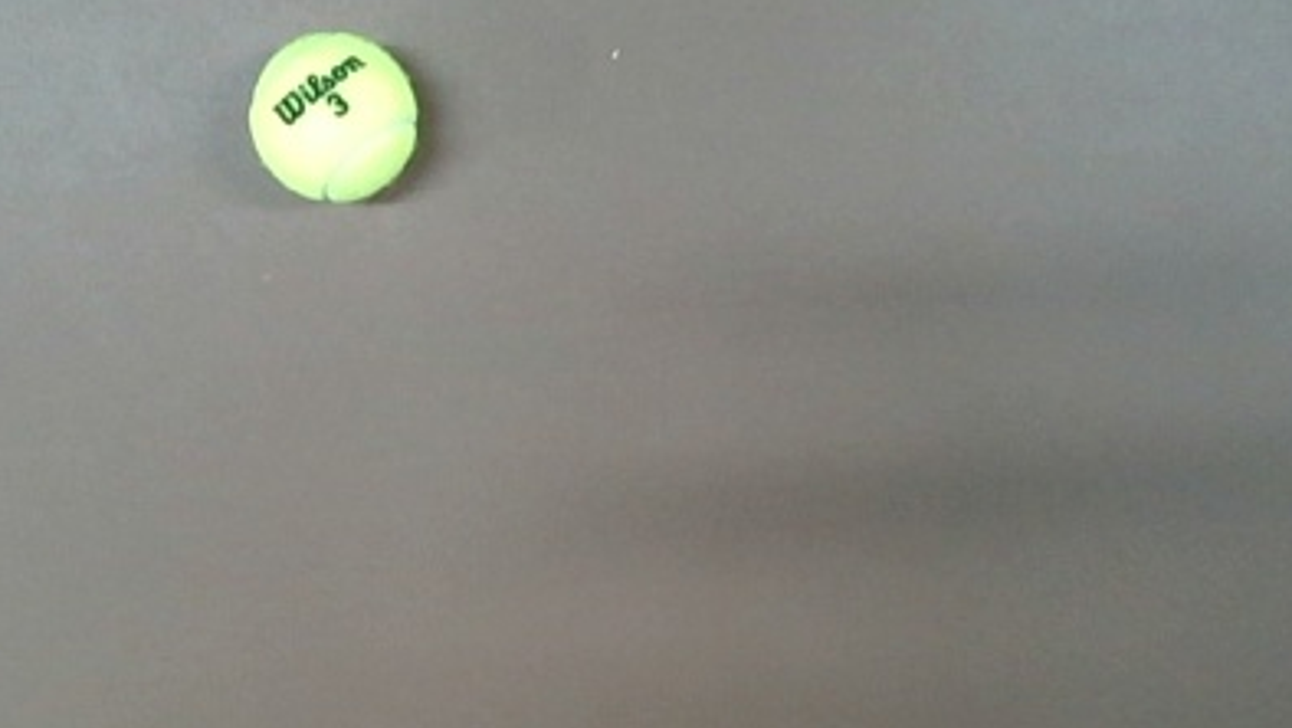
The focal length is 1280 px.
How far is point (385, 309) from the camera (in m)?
0.581
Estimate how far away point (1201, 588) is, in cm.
60.0
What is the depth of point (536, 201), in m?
0.568
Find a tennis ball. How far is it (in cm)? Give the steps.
Position in the image: (332, 109)
Opposite edges: (332, 34), (332, 201)
Span in the image = 201 - 34 = 167 px
Real span ≈ 6.6 cm
Distance = focal length × real span / span in the image = 1280 × 6.6 / 167 = 50.6 cm
